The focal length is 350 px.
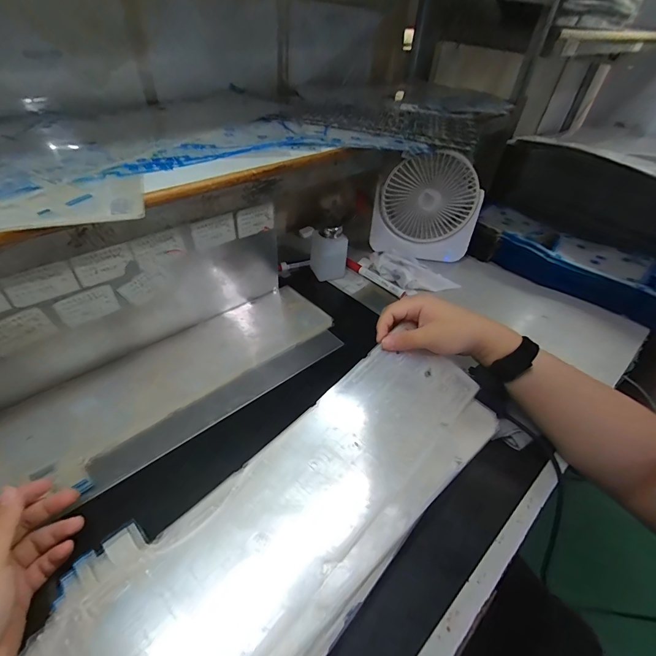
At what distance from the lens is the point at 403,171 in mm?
610

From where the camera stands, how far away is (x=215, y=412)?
16.68 inches

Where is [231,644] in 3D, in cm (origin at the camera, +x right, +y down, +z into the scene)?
(-6.9, 22.7, 25.0)

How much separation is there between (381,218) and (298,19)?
0.354 m

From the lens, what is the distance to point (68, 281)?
15.05 inches

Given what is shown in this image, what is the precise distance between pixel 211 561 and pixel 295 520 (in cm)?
7.5

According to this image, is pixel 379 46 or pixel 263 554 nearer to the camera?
pixel 263 554

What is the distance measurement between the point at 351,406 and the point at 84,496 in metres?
0.282

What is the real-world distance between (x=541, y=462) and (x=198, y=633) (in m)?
0.378

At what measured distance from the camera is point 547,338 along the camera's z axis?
1.978ft

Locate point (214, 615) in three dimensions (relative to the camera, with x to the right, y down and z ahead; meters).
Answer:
(-0.086, 0.217, 0.263)

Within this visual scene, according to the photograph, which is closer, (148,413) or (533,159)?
(148,413)

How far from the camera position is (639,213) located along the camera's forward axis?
677mm

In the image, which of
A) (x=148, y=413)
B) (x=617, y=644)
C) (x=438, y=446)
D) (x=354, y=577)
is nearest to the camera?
(x=354, y=577)

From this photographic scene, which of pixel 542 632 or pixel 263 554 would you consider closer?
pixel 263 554

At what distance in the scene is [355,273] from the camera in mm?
672

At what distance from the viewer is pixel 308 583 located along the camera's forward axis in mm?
281

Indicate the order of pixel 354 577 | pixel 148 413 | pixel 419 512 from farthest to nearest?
pixel 148 413 > pixel 419 512 > pixel 354 577

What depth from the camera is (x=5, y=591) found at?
240 mm

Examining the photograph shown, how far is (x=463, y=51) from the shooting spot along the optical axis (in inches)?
29.05

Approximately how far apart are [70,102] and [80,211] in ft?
1.004

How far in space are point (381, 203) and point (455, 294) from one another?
223 millimetres

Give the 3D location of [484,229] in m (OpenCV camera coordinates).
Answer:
(0.321, -0.202, 0.716)
